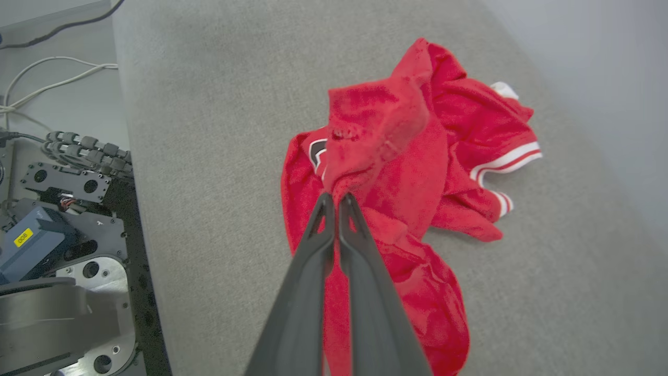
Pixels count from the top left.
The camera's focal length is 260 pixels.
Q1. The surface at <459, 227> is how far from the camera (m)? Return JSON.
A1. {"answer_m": 0.219}

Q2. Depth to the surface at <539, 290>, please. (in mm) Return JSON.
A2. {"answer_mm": 219}

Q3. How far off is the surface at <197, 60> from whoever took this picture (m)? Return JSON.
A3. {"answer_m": 0.286}

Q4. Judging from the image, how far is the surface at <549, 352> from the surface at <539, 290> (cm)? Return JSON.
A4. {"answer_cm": 5.0}

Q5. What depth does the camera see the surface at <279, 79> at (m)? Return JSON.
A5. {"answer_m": 0.273}

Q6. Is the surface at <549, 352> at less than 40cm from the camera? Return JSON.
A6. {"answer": true}

